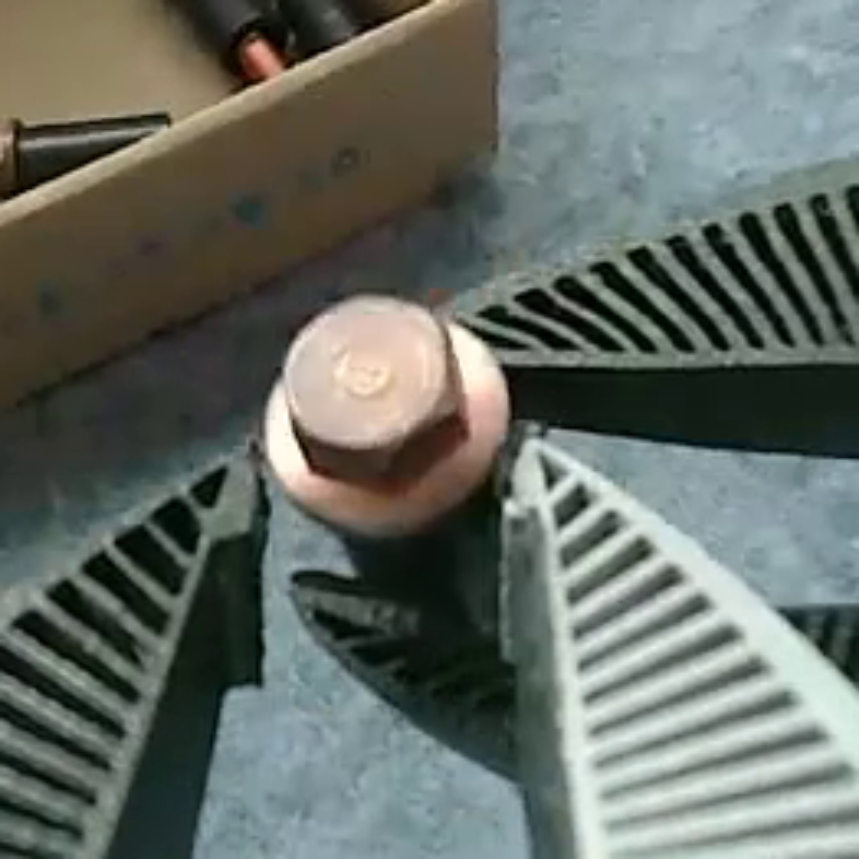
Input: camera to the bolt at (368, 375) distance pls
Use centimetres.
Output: 11.9
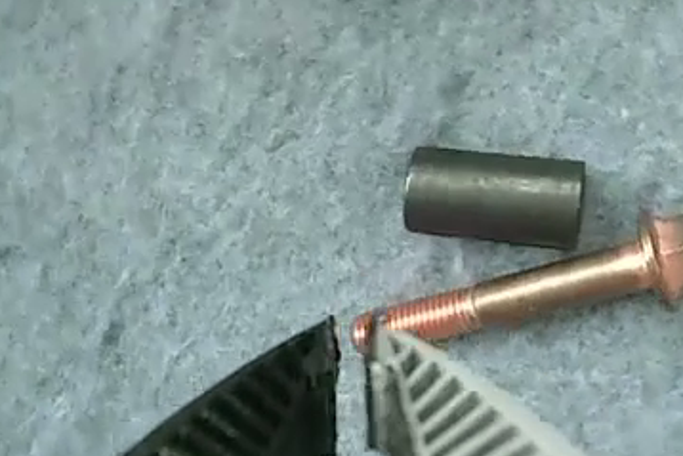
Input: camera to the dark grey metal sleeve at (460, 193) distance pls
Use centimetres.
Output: 16.6
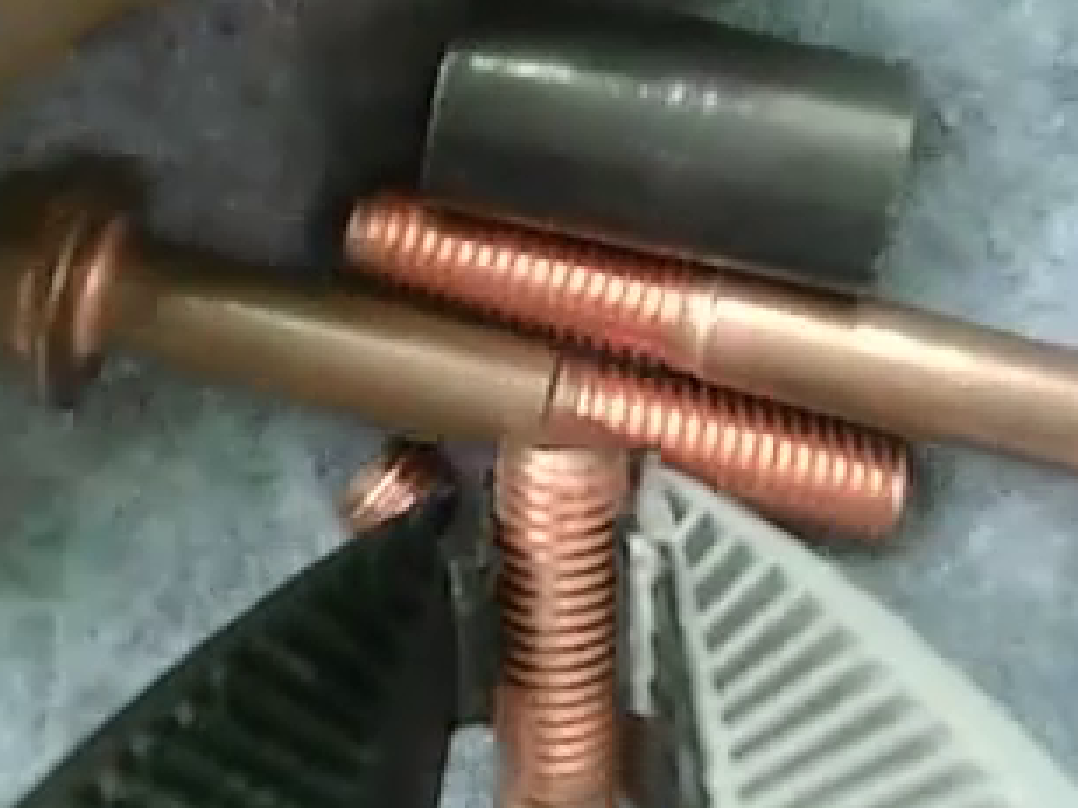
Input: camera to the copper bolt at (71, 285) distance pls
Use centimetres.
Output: 11.9
